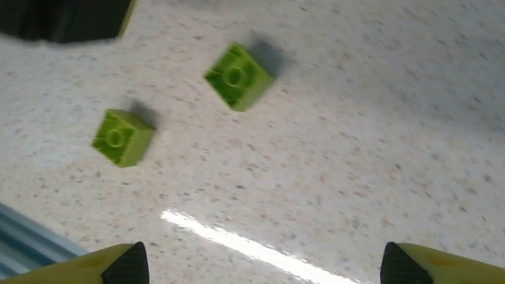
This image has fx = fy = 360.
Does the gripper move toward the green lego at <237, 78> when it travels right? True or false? false
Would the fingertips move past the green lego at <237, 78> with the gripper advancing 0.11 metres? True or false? false
